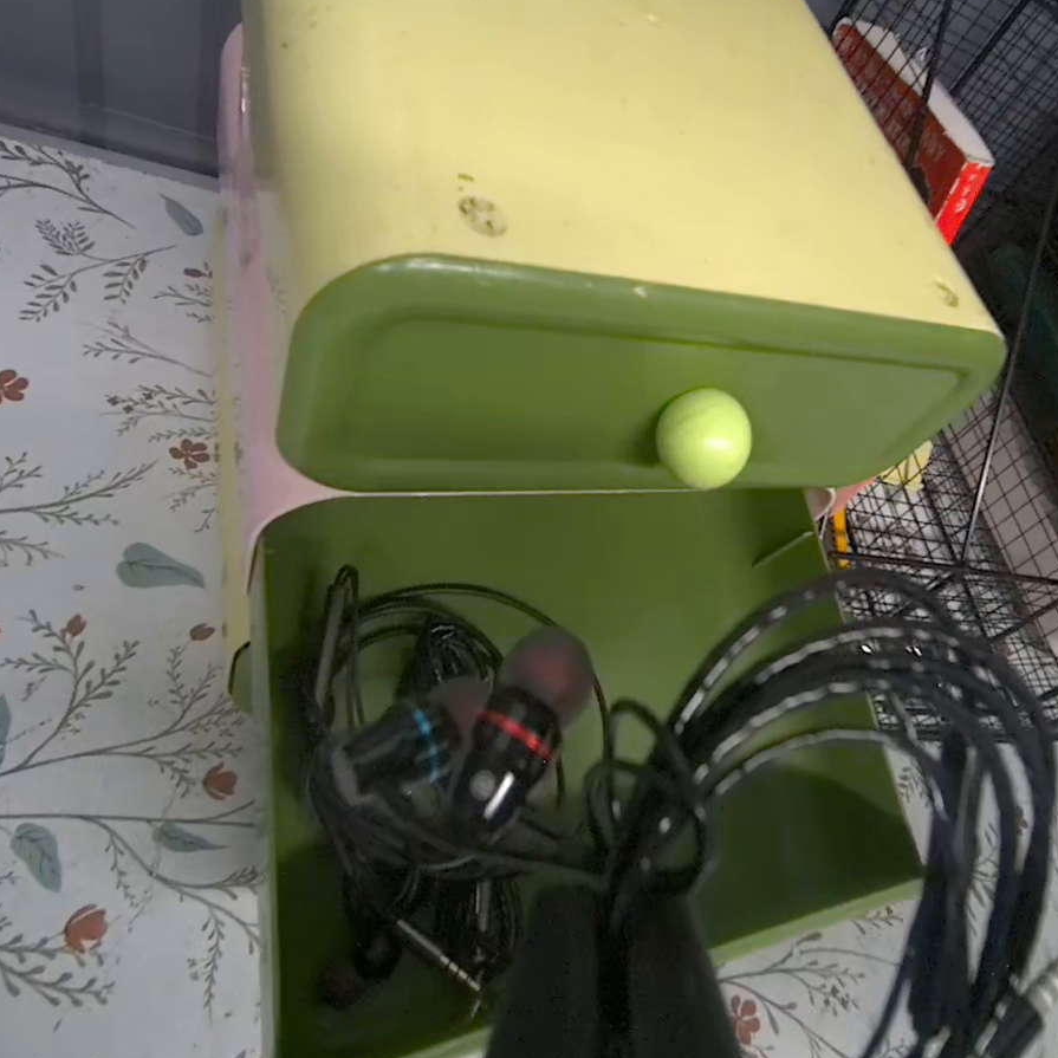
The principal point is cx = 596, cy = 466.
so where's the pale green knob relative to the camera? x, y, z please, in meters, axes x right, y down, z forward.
(0.026, -0.011, 0.196)
